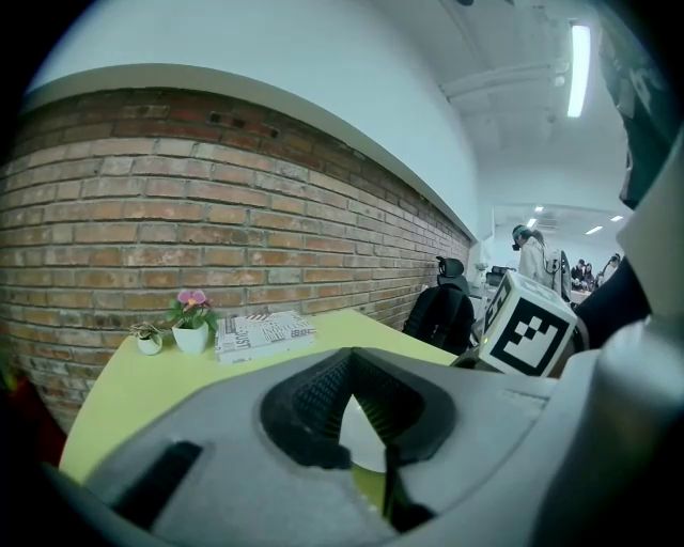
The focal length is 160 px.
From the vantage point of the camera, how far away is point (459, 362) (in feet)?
0.612

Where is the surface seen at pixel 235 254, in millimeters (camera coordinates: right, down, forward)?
(-314, -47, 407)

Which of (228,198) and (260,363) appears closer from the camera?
(260,363)

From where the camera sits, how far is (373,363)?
0.084m

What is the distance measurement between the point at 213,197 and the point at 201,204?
3.8 centimetres

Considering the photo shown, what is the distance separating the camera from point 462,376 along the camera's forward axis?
6.0 centimetres

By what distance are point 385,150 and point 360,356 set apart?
70.2 centimetres

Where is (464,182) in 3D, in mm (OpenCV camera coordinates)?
(1225, -924, 1324)

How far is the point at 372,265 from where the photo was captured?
77.2cm

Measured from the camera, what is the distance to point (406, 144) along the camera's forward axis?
2.019 feet

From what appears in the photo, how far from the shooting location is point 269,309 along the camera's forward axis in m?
0.491

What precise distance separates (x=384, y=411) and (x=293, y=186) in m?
0.576

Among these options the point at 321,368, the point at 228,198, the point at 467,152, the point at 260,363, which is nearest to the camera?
the point at 321,368

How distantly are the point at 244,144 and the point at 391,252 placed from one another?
796 millimetres

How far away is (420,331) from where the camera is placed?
69.8cm

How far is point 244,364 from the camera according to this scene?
0.285 metres

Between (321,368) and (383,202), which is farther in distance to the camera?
(383,202)
